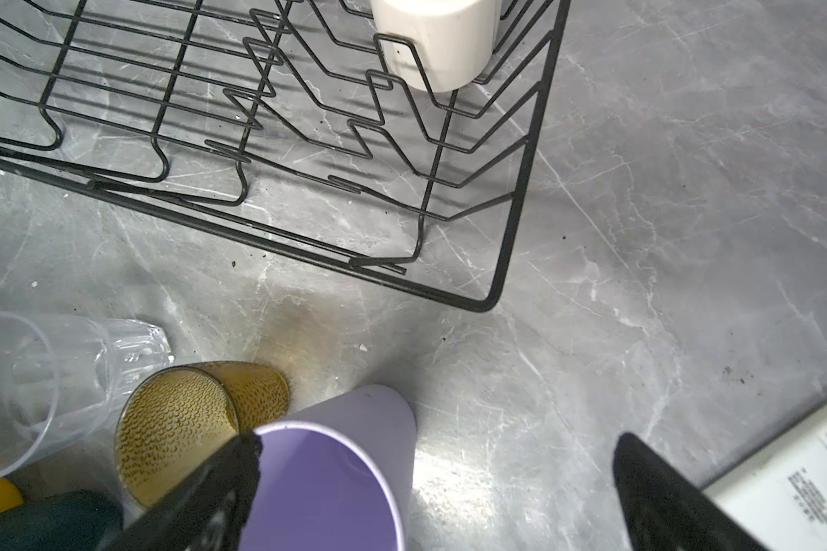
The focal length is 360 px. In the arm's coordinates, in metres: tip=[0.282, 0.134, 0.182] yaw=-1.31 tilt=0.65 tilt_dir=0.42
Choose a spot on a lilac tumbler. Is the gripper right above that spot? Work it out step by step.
Lilac tumbler: at (333, 491)
Where the gripper would land: (456, 363)
Gap right in the image ≈ -0.075 m
Gap up in the image ≈ -0.067 m
Image right, in the arm's axes = (cos(yaw), sin(yaw)) = (cos(-1.31), sin(-1.31)) = (0.258, -0.966)
Image up, in the arm's axes = (-sin(yaw), cos(yaw)) = (0.966, 0.258)
Move = gap right × image right + gap up × image up = -0.075 × (0.258, -0.966) + (-0.067) × (0.966, 0.258) = (-0.084, 0.055) m
Target = tip + move = (0.282, 0.134) + (-0.084, 0.055) = (0.198, 0.189) m
Distance to move = √((-0.084)² + 0.055²) = 0.100 m
Lined up (within 0.02 m)? 0.100 ≥ 0.02, so no
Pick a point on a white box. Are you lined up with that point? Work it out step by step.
White box: at (810, 481)
Where the gripper would land: (456, 363)
Gap right in the image ≈ 0.213 m
Gap up in the image ≈ -0.063 m
Image right, in the arm's axes = (cos(yaw), sin(yaw)) = (cos(-1.31), sin(-1.31)) = (0.258, -0.966)
Image up, in the arm's axes = (-sin(yaw), cos(yaw)) = (0.966, 0.258)
Move = gap right × image right + gap up × image up = 0.213 × (0.258, -0.966) + (-0.063) × (0.966, 0.258) = (-0.006, -0.222) m
Target = tip + move = (0.282, 0.134) + (-0.006, -0.222) = (0.276, -0.088) m
Distance to move = √((-0.006)² + (-0.222)²) = 0.222 m
Lined up (within 0.02 m)? 0.222 ≥ 0.02, so no
